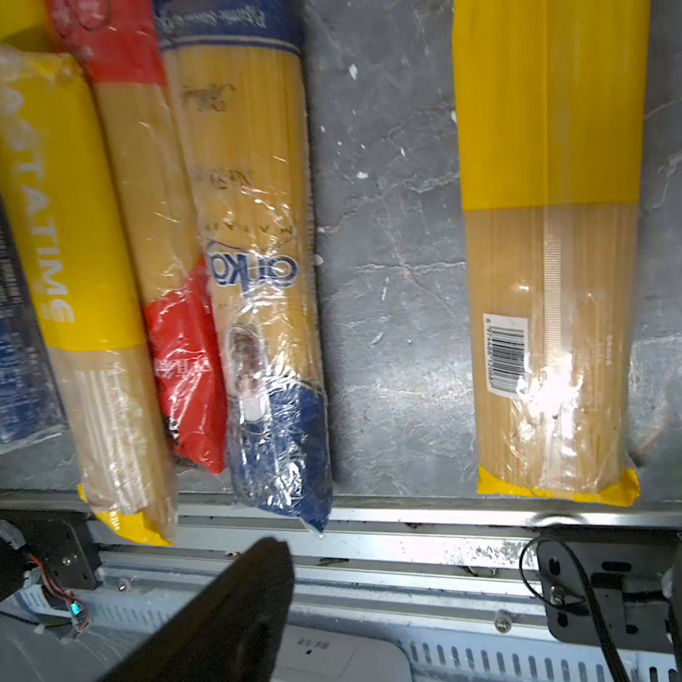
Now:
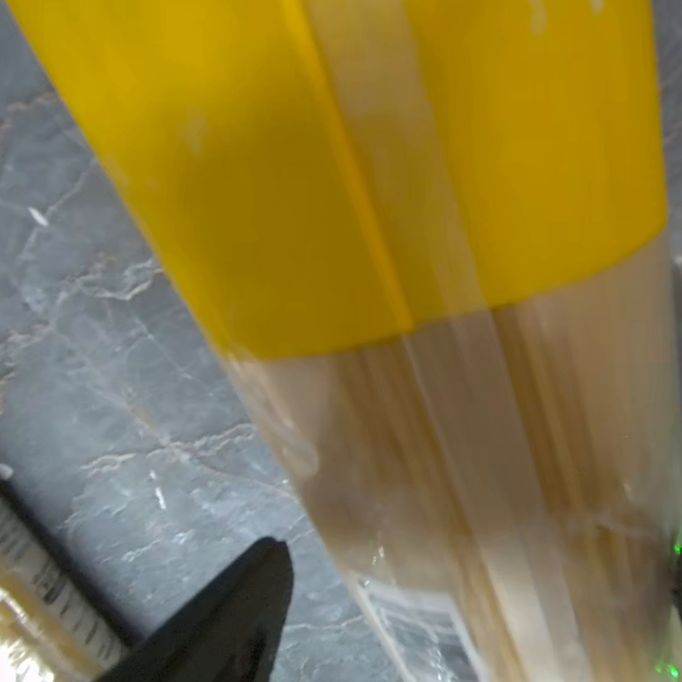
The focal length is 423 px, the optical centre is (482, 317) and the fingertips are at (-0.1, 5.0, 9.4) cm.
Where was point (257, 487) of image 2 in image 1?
[432, 298]
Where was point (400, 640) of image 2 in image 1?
[493, 354]
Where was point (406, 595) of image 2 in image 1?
[508, 320]
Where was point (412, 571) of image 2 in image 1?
[514, 307]
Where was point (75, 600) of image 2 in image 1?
[318, 339]
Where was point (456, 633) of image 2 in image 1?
[522, 341]
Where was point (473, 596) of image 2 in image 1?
[536, 319]
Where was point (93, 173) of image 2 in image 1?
[432, 142]
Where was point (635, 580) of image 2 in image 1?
[600, 333]
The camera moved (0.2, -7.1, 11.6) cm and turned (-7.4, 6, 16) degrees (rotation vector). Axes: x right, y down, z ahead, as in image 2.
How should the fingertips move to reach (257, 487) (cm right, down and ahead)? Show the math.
In image 1: (432, 298)
Lens distortion: small
Without the rotation = (432, 298) rotated by (7.4, -6, -16) degrees = (375, 264)
Shift in y = 264 − 487 = -223 px
Pixels from centre = 264 − 317 = -53 px
Depth = (focal length × move down − pixels from centre × move ahead) ÷ shift = (423 × (-7.1) − (-53) × 11.6) ÷ (-223) = (-3003.3 − (-614.8)) ÷ (-223) = -2388.5 ÷ (-223) = 10.7 cm
Right of the camera ≈ -5.7 cm
Down from the camera ≈ 4.0 cm
Offset = (right, down, depth) − fingertips = (-5.7, 4.0, 10.7) − (-0.1, 5.0, 9.4) = (-5.6, -1.0, 1.3) cm
If I closed now, would that point be between the fingertips? no
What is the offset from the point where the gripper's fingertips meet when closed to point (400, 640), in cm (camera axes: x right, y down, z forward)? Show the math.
In image 1: (493, 354)
Lens distortion: small
Without the rotation = (493, 354) rotated by (7.4, -6, -16) degrees = (451, 302)
Shift in y = 302 − 640 = -338 px
Pixels from centre = 302 − 317 = -15 px
Depth = (focal length × move down − pixels from centre × move ahead) ÷ shift = (423 × (-7.1) − (-15) × 11.6) ÷ (-338) = (-3003.3 − (-174)) ÷ (-338) = -2829.3 ÷ (-338) = 8.4 cm
Right of the camera ≈ -1.6 cm
Down from the camera ≈ 6.0 cm
Offset = (right, down, depth) − fingertips = (-1.6, 6.0, 8.4) − (-0.1, 5.0, 9.4) = (-1.5, 1.0, -1.0) cm
If I closed now, would that point be between the fingertips? yes
